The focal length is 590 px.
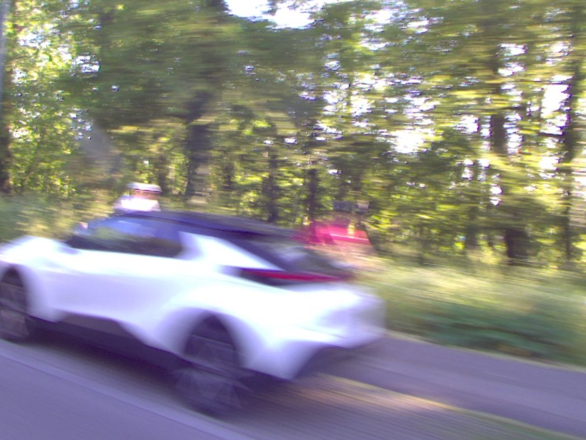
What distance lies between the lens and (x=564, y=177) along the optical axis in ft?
53.0

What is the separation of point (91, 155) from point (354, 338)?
400 inches

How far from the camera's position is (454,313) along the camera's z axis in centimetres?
876

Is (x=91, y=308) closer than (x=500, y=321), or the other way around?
(x=91, y=308)

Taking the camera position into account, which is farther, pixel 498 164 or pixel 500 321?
pixel 498 164

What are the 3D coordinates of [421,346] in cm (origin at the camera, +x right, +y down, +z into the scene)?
(174, 167, 833)

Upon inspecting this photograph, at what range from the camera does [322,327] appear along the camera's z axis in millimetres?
4658

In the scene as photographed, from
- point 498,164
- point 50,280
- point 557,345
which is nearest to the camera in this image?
point 50,280

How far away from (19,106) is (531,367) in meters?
13.6

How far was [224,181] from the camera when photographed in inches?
976

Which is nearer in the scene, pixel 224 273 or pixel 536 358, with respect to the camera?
pixel 224 273

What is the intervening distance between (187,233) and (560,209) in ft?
44.5

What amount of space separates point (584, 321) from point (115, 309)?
647 centimetres

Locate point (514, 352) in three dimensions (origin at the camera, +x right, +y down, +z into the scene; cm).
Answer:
(298, 173, 838)

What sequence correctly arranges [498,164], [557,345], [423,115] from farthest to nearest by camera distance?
1. [498,164]
2. [423,115]
3. [557,345]

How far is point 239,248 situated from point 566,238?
44.8ft

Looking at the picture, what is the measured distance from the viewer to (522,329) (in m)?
8.39

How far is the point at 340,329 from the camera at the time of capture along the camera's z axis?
4.93 metres

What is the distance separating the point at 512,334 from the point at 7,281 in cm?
659

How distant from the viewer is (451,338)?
8.64m

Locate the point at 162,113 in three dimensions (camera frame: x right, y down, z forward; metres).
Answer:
(-2.73, -2.12, 12.04)

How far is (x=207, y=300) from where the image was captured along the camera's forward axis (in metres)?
4.74

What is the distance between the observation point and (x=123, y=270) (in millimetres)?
5242
